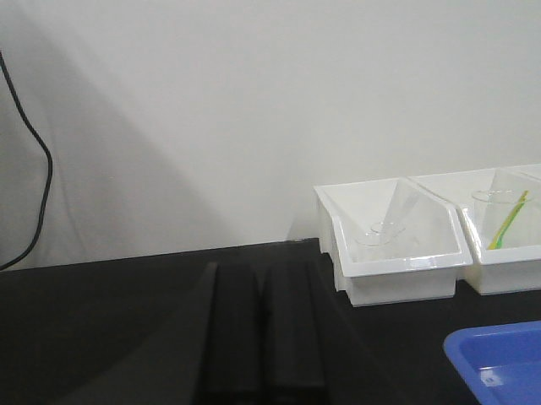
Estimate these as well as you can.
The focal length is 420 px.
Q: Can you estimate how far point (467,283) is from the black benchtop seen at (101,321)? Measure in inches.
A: ~19.3 inches
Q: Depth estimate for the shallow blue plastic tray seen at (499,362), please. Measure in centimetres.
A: ~39.8 centimetres
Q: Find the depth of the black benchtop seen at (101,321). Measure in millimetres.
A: ~575 millimetres
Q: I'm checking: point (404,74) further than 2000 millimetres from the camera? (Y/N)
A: N
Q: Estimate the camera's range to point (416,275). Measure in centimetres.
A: ~51.6 centimetres
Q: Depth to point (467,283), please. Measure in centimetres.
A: ~55.8 centimetres
